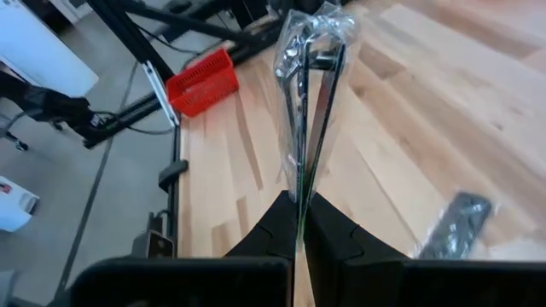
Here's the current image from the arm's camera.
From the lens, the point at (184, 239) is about 385 mm away.
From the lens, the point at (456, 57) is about 383 mm away.
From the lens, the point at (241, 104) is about 540 mm away.
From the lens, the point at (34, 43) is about 3257 mm away.
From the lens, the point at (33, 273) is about 1908 mm away.
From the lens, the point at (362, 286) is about 49 mm away.
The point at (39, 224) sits 2278 mm from the camera.
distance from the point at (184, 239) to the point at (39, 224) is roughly 2667 mm
